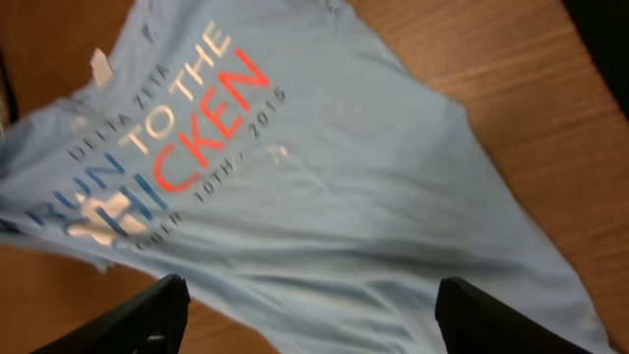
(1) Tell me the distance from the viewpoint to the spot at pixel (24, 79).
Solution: 476 millimetres
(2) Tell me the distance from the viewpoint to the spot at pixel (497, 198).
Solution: 280 millimetres
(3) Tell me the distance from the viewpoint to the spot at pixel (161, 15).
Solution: 377 millimetres
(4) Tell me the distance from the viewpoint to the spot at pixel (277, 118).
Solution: 343 millimetres
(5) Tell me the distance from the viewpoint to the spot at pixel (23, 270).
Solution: 541 millimetres
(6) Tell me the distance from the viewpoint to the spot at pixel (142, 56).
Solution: 393 millimetres
